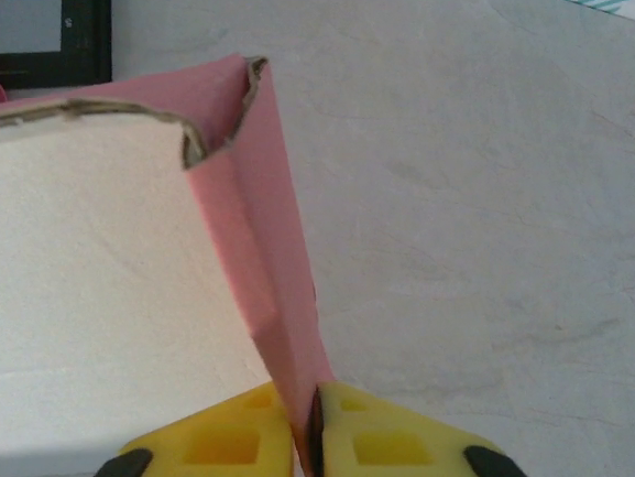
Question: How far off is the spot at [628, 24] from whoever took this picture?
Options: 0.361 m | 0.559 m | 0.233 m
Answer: 0.361 m

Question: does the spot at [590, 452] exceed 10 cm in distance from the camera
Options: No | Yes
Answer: Yes

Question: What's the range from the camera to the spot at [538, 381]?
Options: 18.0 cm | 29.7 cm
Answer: 29.7 cm

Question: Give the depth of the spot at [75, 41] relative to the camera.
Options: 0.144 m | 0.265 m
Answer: 0.265 m

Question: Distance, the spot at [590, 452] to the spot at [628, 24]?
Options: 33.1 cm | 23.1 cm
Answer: 33.1 cm

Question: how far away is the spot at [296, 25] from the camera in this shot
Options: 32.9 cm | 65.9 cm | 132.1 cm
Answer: 32.9 cm

